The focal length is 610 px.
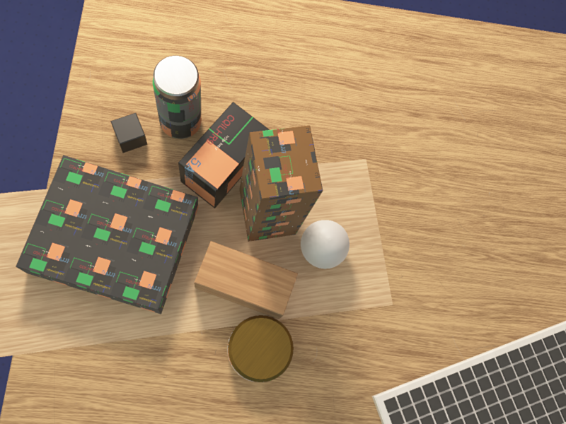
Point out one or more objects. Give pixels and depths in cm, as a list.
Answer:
- can (260, 348): 78.6 cm
- jar (177, 96): 75.2 cm
- cube (129, 132): 83.9 cm
- box (279, 181): 66.0 cm

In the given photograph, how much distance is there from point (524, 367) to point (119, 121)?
0.652 m

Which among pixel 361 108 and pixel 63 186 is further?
pixel 361 108

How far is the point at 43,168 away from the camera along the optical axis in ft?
5.657

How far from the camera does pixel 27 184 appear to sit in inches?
67.20

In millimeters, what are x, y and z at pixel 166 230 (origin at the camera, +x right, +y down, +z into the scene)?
(-151, 24, 794)

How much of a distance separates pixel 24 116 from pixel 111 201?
3.689 ft

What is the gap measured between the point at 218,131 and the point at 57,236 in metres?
0.245

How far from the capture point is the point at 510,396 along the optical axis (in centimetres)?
82.8

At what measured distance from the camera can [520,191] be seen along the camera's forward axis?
928 millimetres

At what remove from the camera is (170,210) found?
80.2 cm

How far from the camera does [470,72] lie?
97.3cm

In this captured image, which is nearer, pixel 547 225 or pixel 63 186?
pixel 63 186

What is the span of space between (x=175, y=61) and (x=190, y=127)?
11.4 cm

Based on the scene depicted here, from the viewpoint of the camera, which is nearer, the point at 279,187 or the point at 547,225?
the point at 279,187

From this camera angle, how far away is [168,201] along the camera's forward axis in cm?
80.5

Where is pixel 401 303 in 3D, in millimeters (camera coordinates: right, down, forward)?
(167, 129, 861)

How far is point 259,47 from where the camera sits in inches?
36.96
